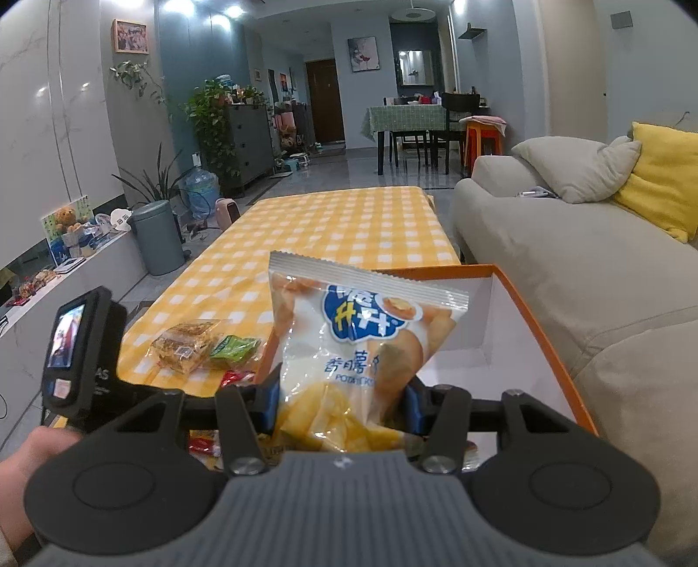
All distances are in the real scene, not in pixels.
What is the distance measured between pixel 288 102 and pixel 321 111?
627 mm

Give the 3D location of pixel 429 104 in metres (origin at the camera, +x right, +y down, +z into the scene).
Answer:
(0.873, -1.949, 2.883)

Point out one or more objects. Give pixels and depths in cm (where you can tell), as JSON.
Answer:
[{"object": "pale chip bag", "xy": [354, 345]}, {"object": "beige sofa", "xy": [567, 262], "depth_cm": 53.8}, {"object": "grey bin", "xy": [157, 240], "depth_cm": 158.9}, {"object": "yellow cushion", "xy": [663, 175]}]

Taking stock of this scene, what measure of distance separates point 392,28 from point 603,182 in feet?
16.075

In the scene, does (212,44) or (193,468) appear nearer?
(193,468)

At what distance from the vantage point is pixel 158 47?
1.783 m

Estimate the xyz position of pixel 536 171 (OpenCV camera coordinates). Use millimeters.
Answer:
(685, -435, 960)

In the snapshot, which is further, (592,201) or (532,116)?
(532,116)

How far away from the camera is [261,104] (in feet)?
11.244

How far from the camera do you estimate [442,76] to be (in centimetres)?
418.4

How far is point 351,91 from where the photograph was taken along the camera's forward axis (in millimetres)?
4355

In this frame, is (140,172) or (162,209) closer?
(162,209)

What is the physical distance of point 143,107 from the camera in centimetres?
179.3

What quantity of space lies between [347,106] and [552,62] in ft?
11.222

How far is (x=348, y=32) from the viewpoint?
3813 mm

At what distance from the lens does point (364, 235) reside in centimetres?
70.5

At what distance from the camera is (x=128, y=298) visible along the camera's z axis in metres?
1.485

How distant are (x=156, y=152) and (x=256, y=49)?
9.929 ft
